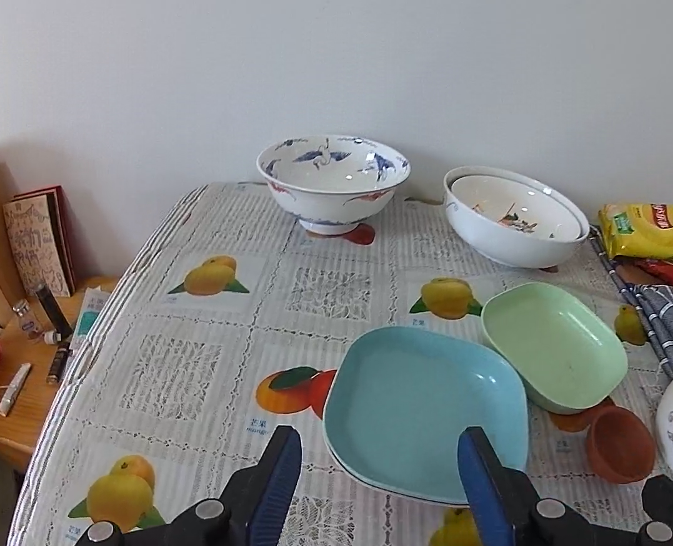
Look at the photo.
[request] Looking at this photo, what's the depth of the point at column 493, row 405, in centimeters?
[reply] 26.9
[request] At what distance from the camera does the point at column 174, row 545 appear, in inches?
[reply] 2.3
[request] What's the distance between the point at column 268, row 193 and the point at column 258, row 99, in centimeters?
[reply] 14.2
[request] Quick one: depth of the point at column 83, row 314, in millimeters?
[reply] 523
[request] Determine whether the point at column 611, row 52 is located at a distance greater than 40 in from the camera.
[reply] No.
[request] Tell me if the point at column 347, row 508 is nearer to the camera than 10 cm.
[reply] No.
